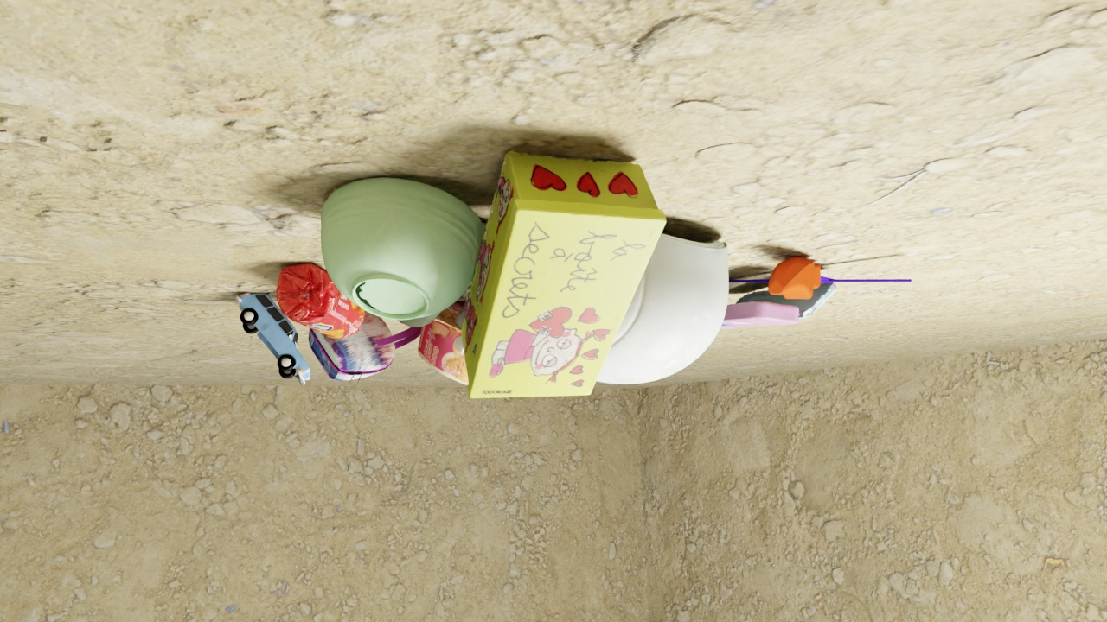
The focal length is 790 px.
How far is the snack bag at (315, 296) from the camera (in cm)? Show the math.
Endpoints: (278, 279), (363, 322)
True span ≈ 12.2 cm
Apparent span = √((363 - 278)² + (322 - 279)²) = 95 px
Depth = focal length · true span / apparent span = 790 · 12.2 / 95 = 101.5 cm
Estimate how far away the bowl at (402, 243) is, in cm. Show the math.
Endpoints: (320, 249), (479, 249)
True span ≈ 14.0 cm
Apparent span = 479 - 320 = 159 px
Depth = focal length · true span / apparent span = 790 · 14.0 / 159 = 69.6 cm
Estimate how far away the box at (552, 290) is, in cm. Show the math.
Endpoints: (592, 160), (531, 397)
True span ≈ 20.7 cm
Apparent span = √((592 - 531)² + (397 - 160)²) = 245 px
Depth = focal length · true span / apparent span = 790 · 20.7 / 245 = 66.7 cm
